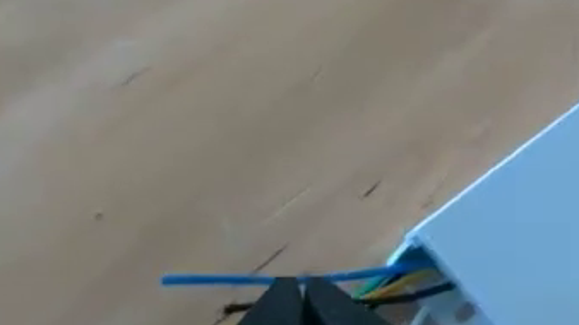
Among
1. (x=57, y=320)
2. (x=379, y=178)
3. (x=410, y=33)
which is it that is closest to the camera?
(x=57, y=320)

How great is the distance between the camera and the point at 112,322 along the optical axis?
16.2 cm

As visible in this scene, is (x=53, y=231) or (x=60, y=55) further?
(x=60, y=55)

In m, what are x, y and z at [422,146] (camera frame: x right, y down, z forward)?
(0.044, -0.005, 0.191)

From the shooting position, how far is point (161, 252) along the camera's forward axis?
171 millimetres

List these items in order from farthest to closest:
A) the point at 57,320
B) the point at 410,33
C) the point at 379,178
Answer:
the point at 410,33 → the point at 379,178 → the point at 57,320

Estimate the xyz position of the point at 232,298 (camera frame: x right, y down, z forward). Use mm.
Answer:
(-18, 42, 167)

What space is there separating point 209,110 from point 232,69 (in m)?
0.018

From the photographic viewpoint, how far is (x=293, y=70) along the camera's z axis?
0.201 m

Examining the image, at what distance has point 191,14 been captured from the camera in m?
0.209

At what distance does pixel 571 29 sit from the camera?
0.213 metres

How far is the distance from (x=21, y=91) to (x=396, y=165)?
133 millimetres

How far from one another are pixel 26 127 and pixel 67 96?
18mm

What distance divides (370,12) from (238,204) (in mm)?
89

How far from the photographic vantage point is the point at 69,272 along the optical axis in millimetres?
167

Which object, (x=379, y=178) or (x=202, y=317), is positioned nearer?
(x=202, y=317)

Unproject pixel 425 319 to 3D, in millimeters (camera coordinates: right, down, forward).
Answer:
(40, 47, 165)

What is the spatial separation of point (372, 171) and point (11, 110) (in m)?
0.127

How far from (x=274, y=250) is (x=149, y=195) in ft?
0.147

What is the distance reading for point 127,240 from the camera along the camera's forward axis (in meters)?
0.172

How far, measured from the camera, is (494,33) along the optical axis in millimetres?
211

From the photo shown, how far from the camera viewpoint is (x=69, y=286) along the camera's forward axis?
0.543 feet

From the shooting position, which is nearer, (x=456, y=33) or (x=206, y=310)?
(x=206, y=310)
